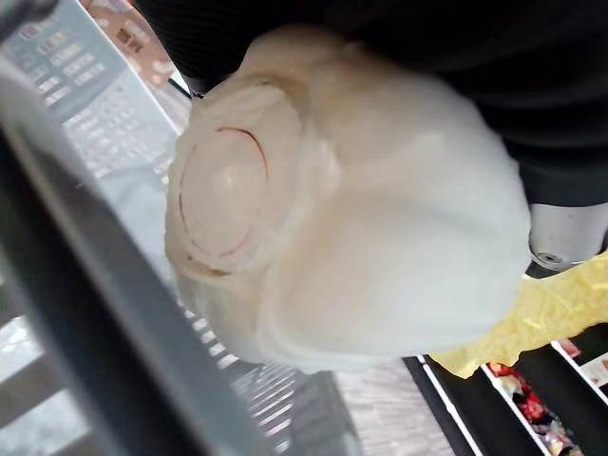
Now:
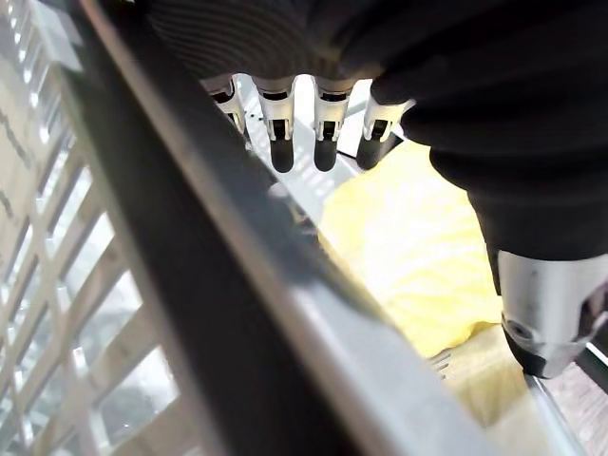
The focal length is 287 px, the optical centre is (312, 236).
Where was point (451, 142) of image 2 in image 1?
moved
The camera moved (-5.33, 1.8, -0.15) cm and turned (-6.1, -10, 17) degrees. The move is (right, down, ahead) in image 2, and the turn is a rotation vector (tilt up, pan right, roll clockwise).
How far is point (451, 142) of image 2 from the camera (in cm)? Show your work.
Same point in image 1: it moved, so can't triangulate
Depth ≈ 6.7 cm
